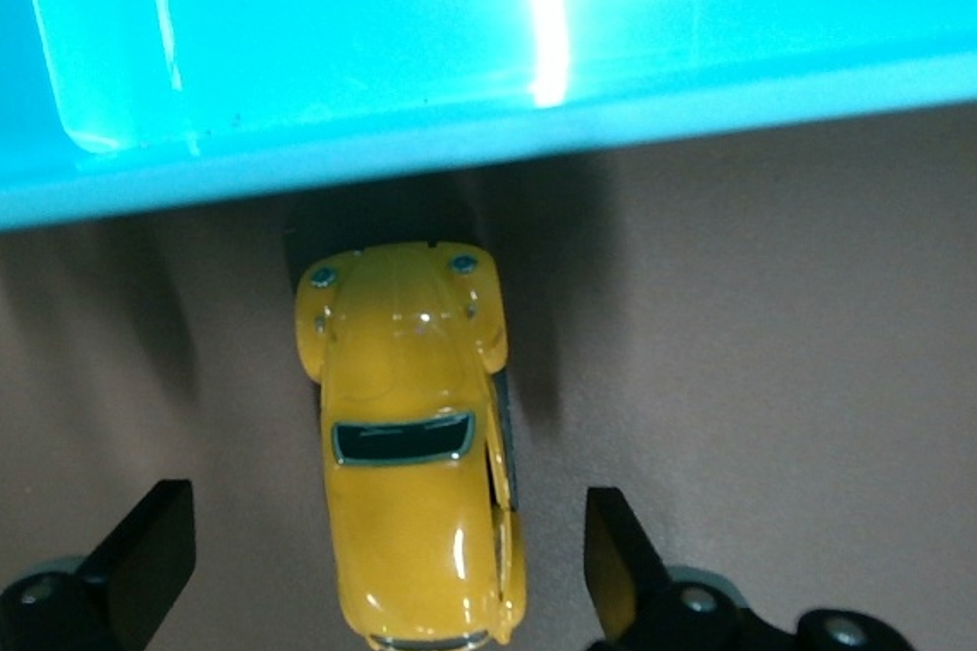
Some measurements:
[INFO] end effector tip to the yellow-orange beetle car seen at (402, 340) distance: 5.2 cm
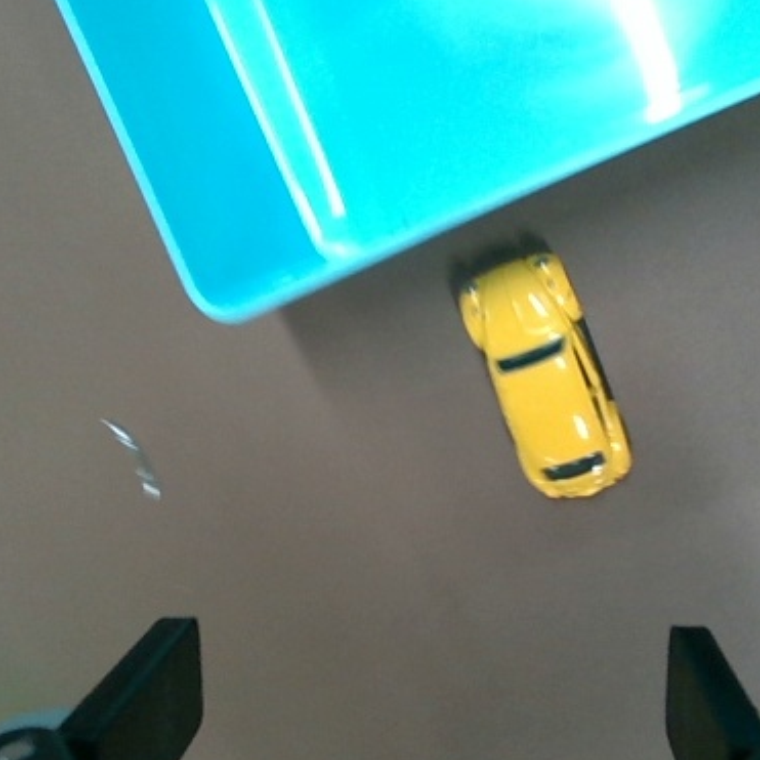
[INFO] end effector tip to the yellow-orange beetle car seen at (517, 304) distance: 18.2 cm
